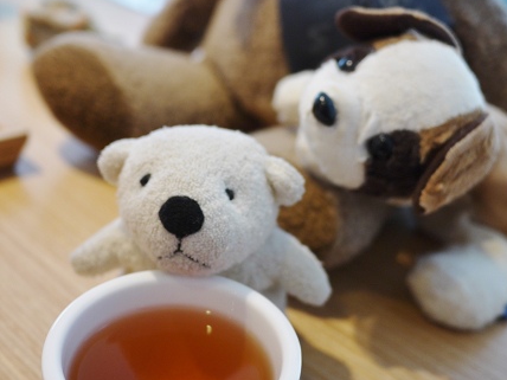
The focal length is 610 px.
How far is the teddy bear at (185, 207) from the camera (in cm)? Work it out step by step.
Edge pixels: (73, 252), (330, 296)
Real size ≈ 12.5 cm
Size in the image = √((330 - 73)² + (296 - 252)²) = 261 px
Depth = focal length × real size / size in the image = 610 × 12.5 / 261 = 29.2 cm
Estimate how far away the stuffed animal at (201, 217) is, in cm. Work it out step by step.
Edge pixels: (74, 251), (329, 297)
Real size ≈ 12.4 cm
Size in the image = √((329 - 74)² + (297 - 251)²) = 259 px
Depth = focal length × real size / size in the image = 610 × 12.4 / 259 = 29.2 cm
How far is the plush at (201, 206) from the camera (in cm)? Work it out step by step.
Edge pixels: (74, 250), (329, 297)
Real size ≈ 12.4 cm
Size in the image = √((329 - 74)² + (297 - 250)²) = 259 px
Depth = focal length × real size / size in the image = 610 × 12.4 / 259 = 29.2 cm
